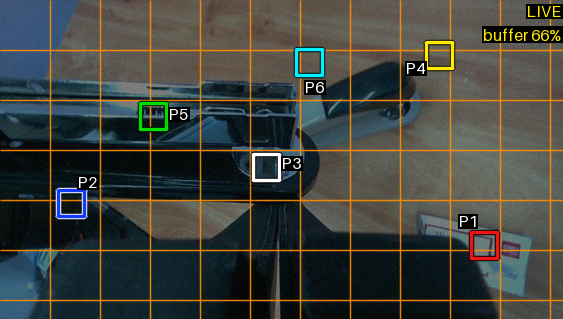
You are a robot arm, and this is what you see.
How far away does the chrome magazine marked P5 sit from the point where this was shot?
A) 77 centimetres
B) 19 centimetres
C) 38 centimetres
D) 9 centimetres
D) 9 centimetres
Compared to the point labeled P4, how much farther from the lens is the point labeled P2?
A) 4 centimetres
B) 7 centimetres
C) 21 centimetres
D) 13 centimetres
D) 13 centimetres
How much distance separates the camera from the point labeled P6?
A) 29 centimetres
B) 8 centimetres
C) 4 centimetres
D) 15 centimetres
A) 29 centimetres
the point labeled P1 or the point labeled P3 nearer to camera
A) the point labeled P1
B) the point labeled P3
B) the point labeled P3
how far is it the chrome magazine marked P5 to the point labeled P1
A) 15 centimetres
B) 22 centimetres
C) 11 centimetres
B) 22 centimetres
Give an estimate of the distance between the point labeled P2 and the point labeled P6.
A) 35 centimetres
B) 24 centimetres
A) 35 centimetres
